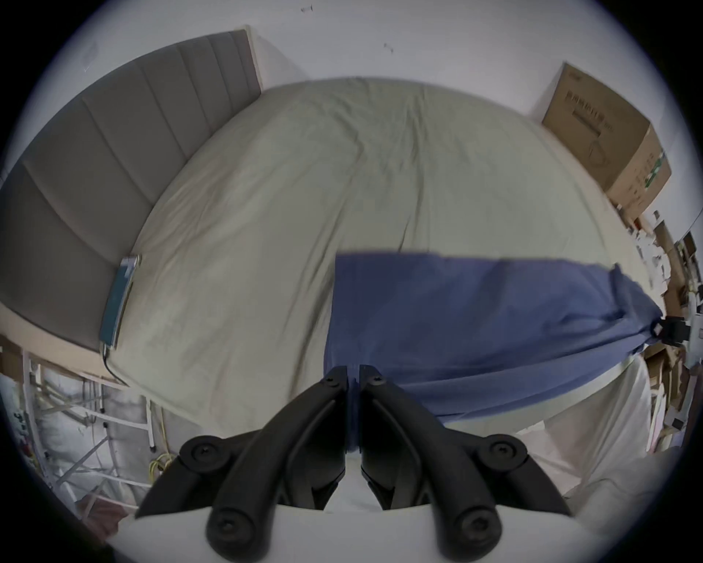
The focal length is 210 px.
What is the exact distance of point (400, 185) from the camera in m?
0.267

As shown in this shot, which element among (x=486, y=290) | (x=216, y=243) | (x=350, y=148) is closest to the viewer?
(x=486, y=290)

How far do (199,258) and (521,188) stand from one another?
54.2 centimetres

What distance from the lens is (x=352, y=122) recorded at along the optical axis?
0.362 m

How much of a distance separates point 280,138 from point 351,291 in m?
0.368

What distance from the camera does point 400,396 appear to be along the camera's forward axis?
0.074 metres

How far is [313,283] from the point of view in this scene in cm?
20.4

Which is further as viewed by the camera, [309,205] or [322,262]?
[309,205]

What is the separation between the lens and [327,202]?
0.253 meters

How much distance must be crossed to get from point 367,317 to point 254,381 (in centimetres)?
12.2

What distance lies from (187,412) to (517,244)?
1.475ft

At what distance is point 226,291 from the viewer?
202 millimetres

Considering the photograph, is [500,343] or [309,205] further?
[309,205]

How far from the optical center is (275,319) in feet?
0.618

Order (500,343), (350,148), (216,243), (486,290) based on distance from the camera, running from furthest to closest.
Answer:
(350,148) > (216,243) > (486,290) > (500,343)

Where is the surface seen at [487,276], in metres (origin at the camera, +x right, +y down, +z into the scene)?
(0.155, -0.006, 0.207)

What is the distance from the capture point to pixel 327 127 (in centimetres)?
35.4

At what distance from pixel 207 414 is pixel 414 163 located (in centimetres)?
42.9

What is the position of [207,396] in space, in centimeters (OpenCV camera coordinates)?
(-14.4, 11.3, 15.4)

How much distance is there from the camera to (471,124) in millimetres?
394

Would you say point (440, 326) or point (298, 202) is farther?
point (298, 202)

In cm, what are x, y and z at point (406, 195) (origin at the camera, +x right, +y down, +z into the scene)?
(7.3, -11.7, 25.8)

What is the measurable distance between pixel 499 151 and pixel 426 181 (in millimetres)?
285
